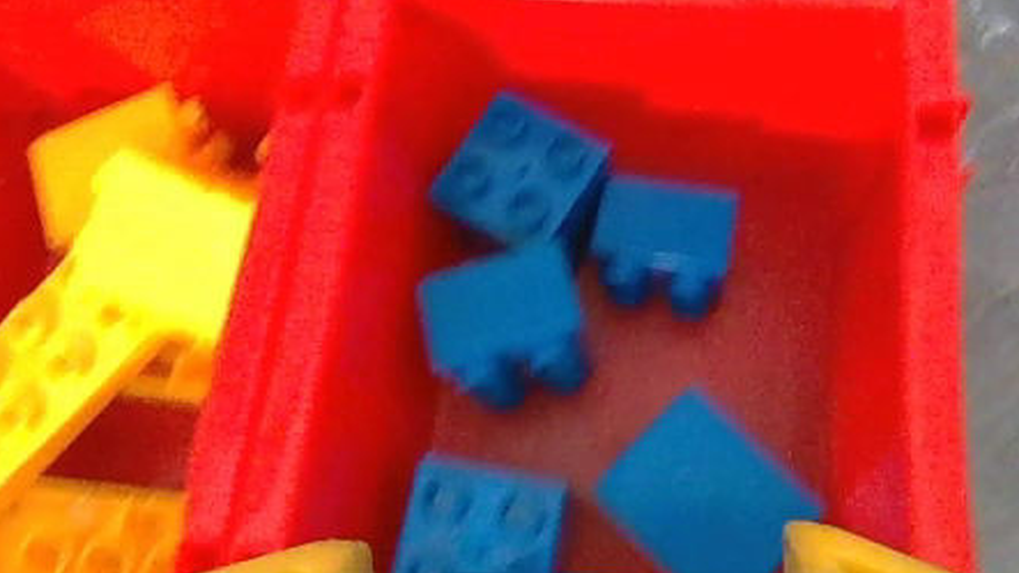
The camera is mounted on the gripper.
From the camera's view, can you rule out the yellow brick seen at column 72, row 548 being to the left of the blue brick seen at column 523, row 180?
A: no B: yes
A
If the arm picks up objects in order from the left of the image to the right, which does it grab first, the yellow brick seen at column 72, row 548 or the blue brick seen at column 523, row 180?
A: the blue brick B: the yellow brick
B
